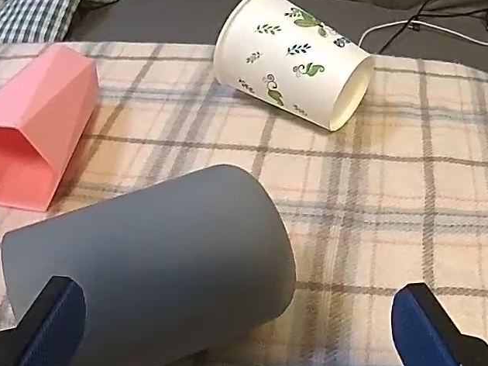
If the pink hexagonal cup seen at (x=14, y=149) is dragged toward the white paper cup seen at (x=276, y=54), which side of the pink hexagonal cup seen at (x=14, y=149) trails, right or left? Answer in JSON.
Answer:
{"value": "left"}
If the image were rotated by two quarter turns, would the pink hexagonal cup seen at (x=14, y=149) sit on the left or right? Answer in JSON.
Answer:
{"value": "right"}
